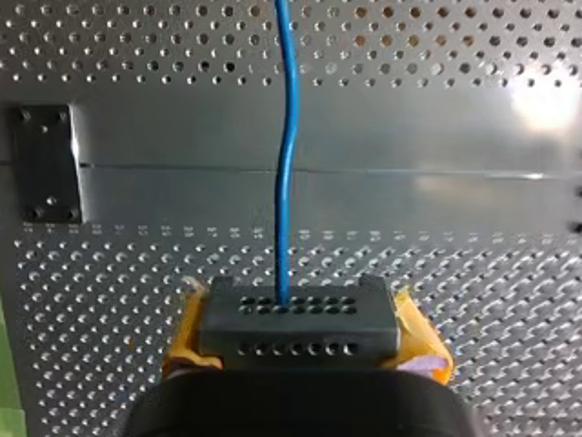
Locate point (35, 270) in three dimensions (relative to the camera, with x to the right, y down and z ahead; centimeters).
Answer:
(-22.7, 4.6, 48.6)

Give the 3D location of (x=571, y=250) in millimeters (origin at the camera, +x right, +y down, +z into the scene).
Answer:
(233, 27, 457)

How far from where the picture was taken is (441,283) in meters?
0.471

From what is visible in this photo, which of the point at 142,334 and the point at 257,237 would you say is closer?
the point at 257,237

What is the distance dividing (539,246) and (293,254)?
0.205m

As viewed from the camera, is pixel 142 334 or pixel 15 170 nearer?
pixel 15 170

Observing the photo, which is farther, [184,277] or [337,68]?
[184,277]

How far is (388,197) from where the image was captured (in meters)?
0.452

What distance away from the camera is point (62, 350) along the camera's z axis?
1.665 feet

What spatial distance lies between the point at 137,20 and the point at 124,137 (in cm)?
9.0

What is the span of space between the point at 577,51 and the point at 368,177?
178mm

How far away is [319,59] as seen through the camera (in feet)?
1.395

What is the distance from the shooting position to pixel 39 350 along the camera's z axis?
0.509 meters

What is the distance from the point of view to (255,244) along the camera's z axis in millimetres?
470

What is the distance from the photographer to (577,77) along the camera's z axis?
1.376ft

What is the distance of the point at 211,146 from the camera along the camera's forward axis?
448mm

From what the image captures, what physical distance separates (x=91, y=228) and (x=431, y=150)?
0.293m

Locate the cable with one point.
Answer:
(286, 137)
